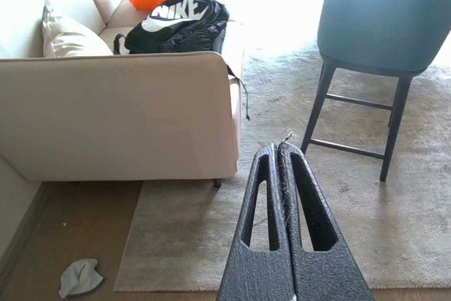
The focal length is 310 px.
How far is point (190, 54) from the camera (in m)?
0.827
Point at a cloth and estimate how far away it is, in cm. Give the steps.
Position in the image: (80, 277)
Edge pixels: (72, 263), (84, 293)
Size in pixels = sqrt((84 - 72)^2 + (293 - 263)^2) = 32 px
Real size: about 11.9 cm
Depth = focal length * real size / size in pixels = 310 * 11.9 / 32 = 115.3 cm
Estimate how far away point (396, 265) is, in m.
1.115
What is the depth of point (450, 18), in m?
0.846
